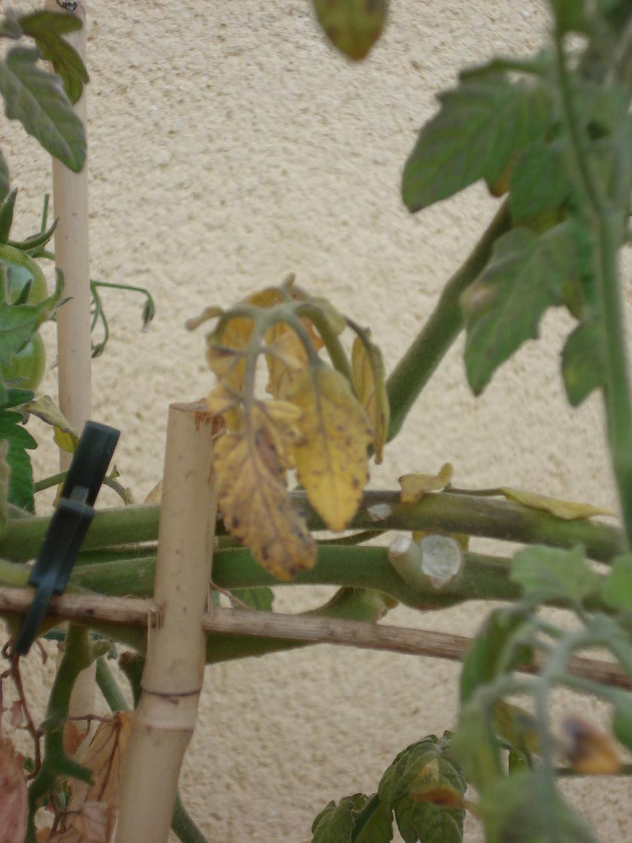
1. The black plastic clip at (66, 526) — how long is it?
Estimated 3.0 inches.
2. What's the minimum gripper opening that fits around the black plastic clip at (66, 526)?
My estimate is 0.5 inches.
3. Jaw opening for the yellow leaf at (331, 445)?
About 0.8 inches across.
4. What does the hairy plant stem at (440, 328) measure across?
0.4 inches
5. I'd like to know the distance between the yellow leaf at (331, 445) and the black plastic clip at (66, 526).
I'd say 4.1 inches.
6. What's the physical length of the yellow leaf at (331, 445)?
About 1.8 inches.
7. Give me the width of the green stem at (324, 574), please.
Something like 0.5 inches.
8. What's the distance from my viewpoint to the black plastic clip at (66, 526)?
It's about 16.5 inches away.
